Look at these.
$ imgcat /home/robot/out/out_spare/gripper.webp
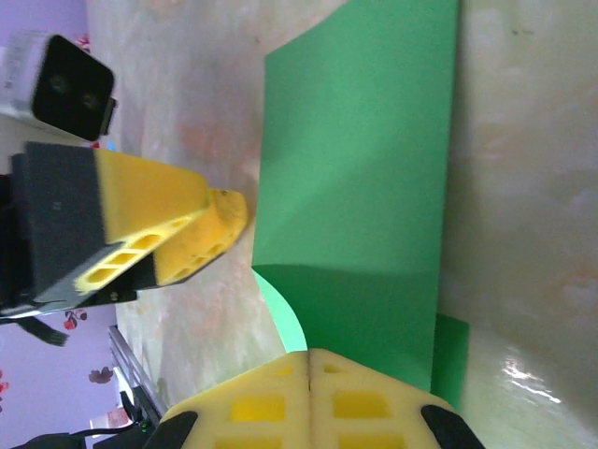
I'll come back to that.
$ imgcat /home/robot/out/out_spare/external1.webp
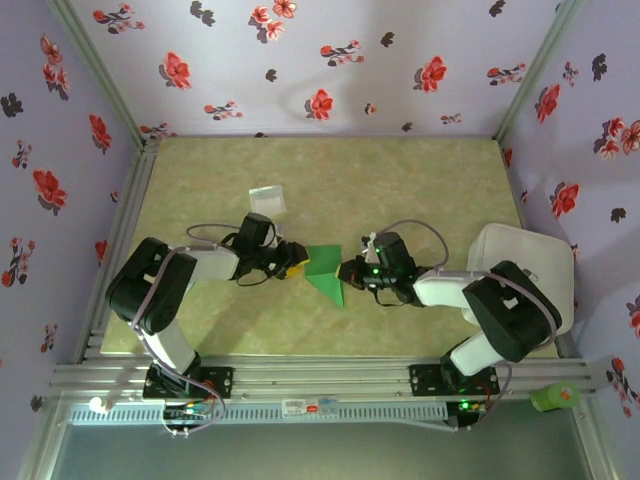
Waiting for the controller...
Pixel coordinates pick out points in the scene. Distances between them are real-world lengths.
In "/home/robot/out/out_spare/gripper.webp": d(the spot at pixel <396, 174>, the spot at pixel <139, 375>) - 20 inches
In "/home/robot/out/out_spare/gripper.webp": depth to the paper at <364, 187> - 5 inches
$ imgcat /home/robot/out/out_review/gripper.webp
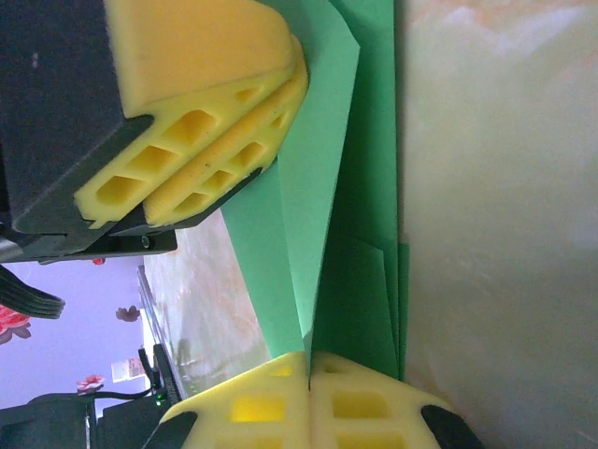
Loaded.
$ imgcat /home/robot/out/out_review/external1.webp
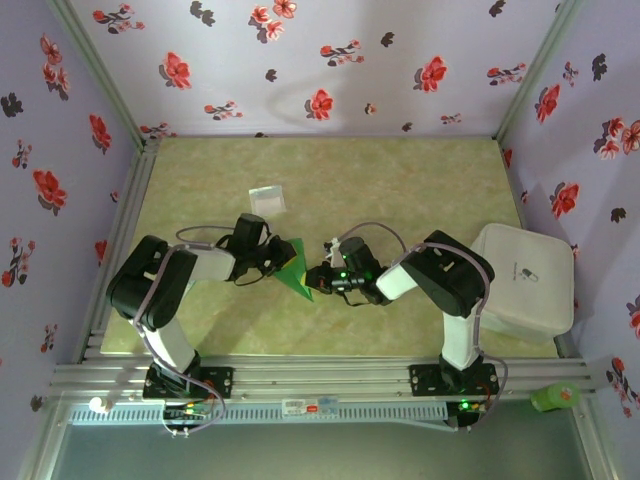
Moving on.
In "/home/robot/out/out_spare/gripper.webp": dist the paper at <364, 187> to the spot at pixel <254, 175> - 3 inches
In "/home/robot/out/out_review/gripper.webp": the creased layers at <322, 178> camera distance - 3 inches
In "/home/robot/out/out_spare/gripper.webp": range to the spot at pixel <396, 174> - 5 inches
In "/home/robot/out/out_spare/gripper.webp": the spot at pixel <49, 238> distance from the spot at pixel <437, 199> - 5 inches
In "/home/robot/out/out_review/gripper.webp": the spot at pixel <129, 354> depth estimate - 26 inches
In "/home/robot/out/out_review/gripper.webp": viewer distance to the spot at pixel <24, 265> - 21 inches
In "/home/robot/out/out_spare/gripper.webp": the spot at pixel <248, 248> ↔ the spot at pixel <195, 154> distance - 3 inches
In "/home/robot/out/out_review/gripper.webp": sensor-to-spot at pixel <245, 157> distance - 4 inches
